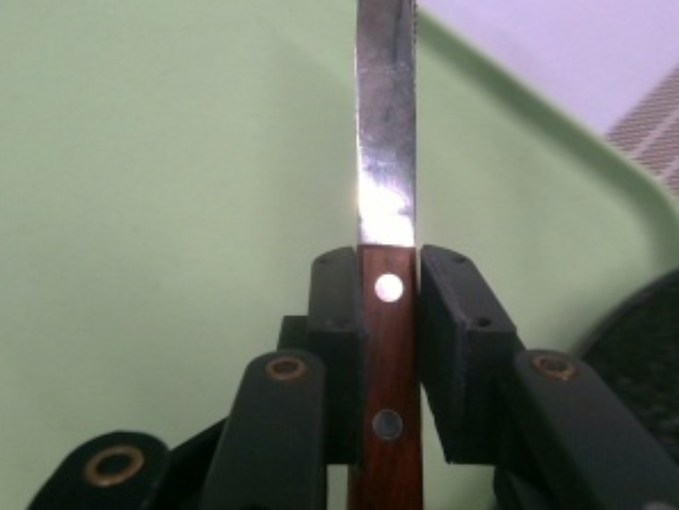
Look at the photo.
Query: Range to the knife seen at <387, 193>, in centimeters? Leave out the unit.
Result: 10.1
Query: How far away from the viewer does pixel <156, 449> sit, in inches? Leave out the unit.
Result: 2.4
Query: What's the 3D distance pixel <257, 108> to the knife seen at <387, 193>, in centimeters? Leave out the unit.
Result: 12.1
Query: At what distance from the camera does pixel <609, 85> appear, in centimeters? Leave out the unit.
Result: 19.3
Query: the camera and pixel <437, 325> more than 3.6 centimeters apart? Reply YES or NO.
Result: YES
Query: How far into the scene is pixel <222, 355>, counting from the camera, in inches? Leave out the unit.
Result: 6.7
